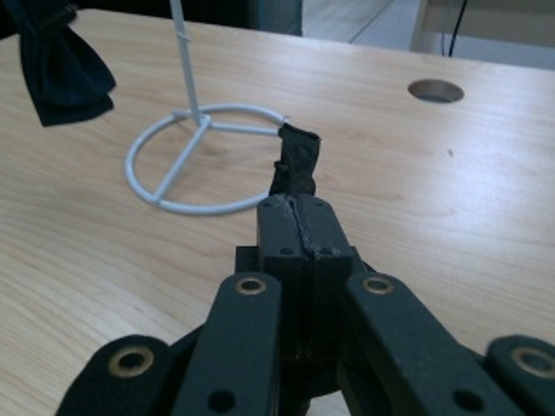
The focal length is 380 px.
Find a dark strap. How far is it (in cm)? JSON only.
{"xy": [68, 78], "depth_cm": 18.7}
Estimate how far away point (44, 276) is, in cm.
21.5
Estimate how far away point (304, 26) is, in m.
2.371
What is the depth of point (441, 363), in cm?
5.3
